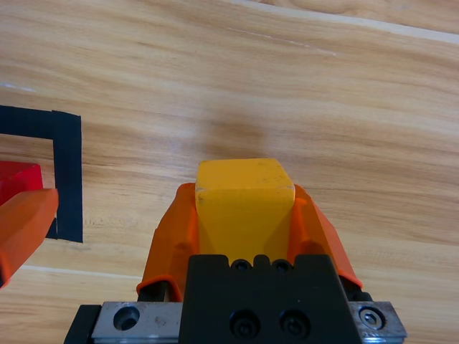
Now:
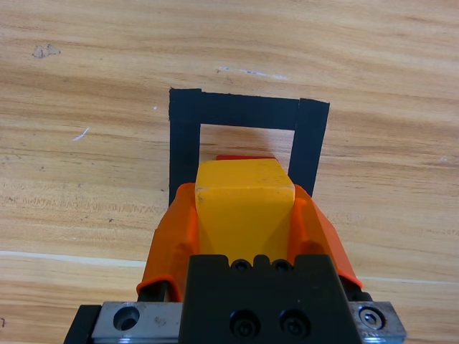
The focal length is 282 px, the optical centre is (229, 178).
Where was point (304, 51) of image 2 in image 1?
[47, 68]
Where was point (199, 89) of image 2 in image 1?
out of view
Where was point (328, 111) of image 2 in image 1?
[81, 123]
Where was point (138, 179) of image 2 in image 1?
out of view
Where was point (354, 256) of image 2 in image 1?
[135, 258]
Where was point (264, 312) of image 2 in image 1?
on the gripper
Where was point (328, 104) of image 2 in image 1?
[79, 117]
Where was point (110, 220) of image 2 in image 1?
out of view
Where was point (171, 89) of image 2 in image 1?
out of view
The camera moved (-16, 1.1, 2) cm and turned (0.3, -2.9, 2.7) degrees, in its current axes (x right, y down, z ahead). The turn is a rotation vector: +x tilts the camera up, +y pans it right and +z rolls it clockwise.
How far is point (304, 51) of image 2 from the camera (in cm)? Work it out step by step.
Match in image 1: (47, 68)
Lens distortion: small
Without the rotation = (47, 68) rotated by (-0.3, 2.9, -2.7) degrees = (62, 81)
Parallax in x = 62 - 304 = -242 px
Pixels from centre = 62 - 229 = -167 px
Depth = (focal length × move right - pixels from centre × move ahead) / parallax = (282 × (-16) - (-167) × 2) / (-242) = (-4512 - (-334)) / (-242) = -4178 / (-242) = 17.3 cm
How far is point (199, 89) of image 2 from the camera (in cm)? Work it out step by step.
Match in image 1: out of view, so can't triangulate
Estimated depth ≈ 17.8 cm
